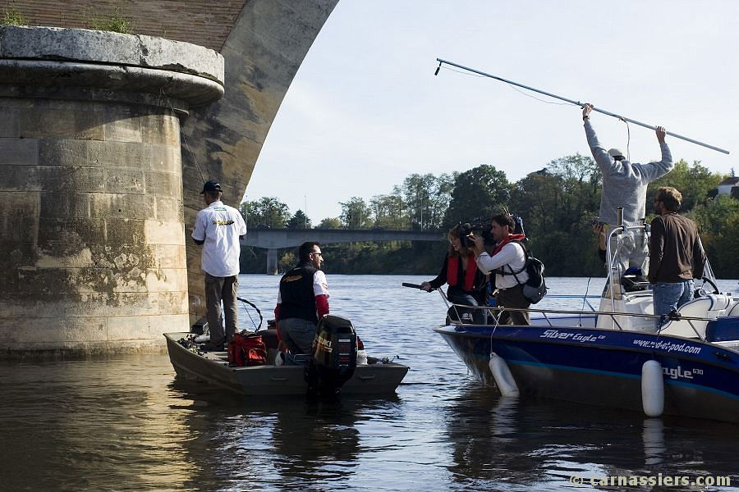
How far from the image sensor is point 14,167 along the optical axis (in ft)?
43.1

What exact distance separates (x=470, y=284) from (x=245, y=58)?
5.39m

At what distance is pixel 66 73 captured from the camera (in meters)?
12.9

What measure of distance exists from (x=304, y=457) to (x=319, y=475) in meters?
0.62

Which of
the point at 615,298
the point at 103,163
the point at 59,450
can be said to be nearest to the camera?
the point at 59,450

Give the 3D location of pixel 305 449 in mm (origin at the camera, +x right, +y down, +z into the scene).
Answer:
(-444, 1422, 7699)

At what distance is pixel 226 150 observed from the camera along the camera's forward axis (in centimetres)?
1541

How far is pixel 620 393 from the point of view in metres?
9.37

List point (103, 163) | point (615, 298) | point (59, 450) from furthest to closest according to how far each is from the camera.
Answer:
point (103, 163), point (615, 298), point (59, 450)

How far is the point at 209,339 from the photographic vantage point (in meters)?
12.1

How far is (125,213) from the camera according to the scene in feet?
44.0

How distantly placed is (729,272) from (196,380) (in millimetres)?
50169

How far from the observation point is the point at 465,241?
11805 mm

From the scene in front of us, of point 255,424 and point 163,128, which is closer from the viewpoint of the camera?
point 255,424

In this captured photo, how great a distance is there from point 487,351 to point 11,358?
5.85m

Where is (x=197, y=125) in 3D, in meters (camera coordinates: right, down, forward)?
(-2.37, -1.66, 15.20)

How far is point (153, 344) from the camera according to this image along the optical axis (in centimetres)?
1364

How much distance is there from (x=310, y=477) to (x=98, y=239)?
7277 mm

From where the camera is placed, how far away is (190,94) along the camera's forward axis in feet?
46.6

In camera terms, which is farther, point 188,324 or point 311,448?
point 188,324

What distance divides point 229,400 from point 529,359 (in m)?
2.81

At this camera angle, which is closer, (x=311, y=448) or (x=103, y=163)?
(x=311, y=448)

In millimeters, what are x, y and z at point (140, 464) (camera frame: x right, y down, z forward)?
(-1468, 1405, 7090)
